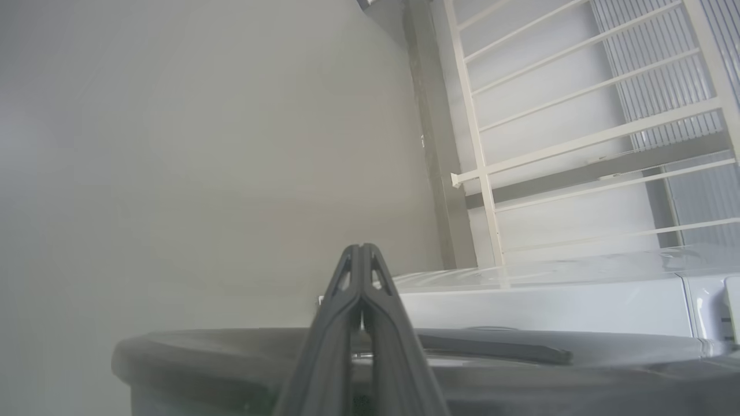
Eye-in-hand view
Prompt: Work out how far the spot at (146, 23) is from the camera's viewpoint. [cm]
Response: The spot at (146, 23) has a depth from the camera of 52 cm.

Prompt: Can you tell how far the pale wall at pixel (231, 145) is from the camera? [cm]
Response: Along the camera's viewing axis, the pale wall at pixel (231, 145) is 61 cm out.

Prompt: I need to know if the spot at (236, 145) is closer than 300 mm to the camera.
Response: nope

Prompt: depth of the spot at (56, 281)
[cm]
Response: The spot at (56, 281) has a depth from the camera of 37 cm.

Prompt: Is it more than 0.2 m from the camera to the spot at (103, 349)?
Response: yep

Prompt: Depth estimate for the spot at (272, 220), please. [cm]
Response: The depth of the spot at (272, 220) is 65 cm.

